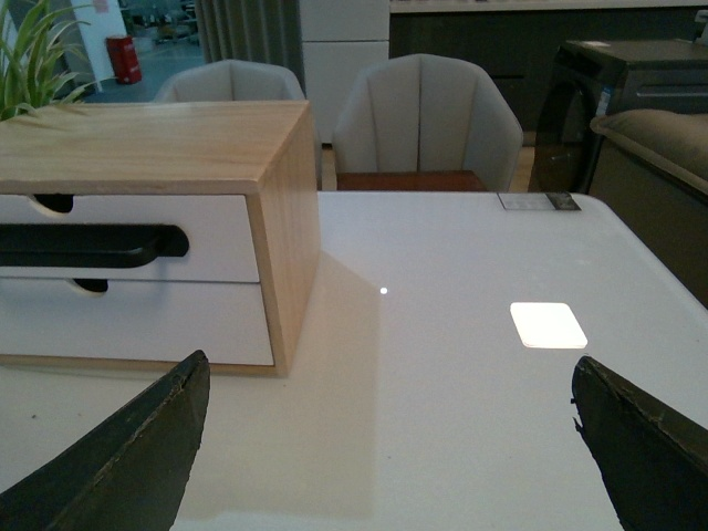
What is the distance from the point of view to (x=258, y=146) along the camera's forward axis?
0.397 meters

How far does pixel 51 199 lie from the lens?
35.6 cm

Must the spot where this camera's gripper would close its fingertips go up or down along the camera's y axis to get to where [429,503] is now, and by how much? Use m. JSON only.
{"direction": "down", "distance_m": 0.164}

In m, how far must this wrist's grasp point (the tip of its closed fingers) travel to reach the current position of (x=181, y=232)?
0.296

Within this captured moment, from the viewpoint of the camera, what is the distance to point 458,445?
0.395 meters

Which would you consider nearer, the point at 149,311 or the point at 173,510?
the point at 173,510

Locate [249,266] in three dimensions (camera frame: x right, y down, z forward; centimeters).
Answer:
(-8.8, -0.4, 36.9)

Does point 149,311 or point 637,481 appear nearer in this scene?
point 637,481

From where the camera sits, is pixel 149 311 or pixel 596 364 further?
pixel 149 311

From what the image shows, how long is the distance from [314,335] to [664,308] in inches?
17.66

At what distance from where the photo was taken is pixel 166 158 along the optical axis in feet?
1.235

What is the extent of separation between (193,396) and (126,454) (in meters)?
0.021

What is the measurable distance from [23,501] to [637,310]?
25.35 inches

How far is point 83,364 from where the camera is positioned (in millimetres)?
458

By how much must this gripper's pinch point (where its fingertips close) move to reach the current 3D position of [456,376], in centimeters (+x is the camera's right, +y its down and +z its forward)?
(9.9, 8.9, 36.2)

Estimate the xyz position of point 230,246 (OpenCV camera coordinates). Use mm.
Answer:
(-101, -20, 359)

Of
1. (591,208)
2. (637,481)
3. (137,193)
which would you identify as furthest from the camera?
(591,208)

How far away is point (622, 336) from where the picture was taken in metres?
0.516

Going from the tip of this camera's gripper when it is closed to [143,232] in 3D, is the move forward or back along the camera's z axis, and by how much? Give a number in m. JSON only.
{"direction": "forward", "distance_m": 0.247}

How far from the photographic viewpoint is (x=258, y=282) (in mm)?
379

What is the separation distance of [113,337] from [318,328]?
21.6 cm

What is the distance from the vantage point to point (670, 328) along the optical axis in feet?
1.735

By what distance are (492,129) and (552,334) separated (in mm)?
745

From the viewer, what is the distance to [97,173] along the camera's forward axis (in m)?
0.353

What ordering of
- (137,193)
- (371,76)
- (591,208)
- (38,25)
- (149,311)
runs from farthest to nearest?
(371,76), (591,208), (38,25), (149,311), (137,193)

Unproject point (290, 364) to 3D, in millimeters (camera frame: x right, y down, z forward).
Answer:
(-66, 97, 456)

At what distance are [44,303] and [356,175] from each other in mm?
886
